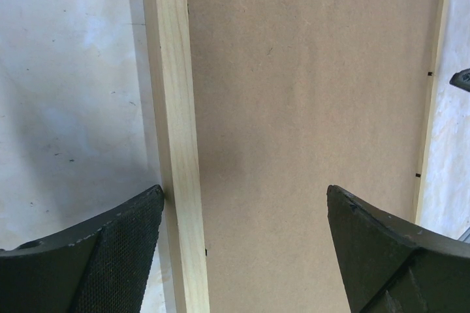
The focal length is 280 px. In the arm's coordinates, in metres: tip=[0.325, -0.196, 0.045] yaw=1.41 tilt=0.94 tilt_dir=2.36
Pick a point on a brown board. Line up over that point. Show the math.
Brown board: at (310, 68)
Spot straight below the gripper: (216, 183)
Gap right in the picture ≈ 0.079 m
Gap up in the picture ≈ 0.075 m
Picture right, in the arm's axes = (cos(yaw), sin(yaw)) = (cos(1.41), sin(1.41)) = (0.160, 0.987)
Picture up, in the arm's axes = (-sin(yaw), cos(yaw)) = (-0.987, 0.160)
Move = gap right × picture right + gap up × picture up = 0.079 × (0.160, 0.987) + 0.075 × (-0.987, 0.160) = (-0.061, 0.090) m
New position = tip + move = (0.325, -0.196) + (-0.061, 0.090) = (0.264, -0.106) m
Length of the move = √((-0.061)² + 0.090²) = 0.109 m
Lined up already (within 0.02 m)? 0.109 ≥ 0.02, so no
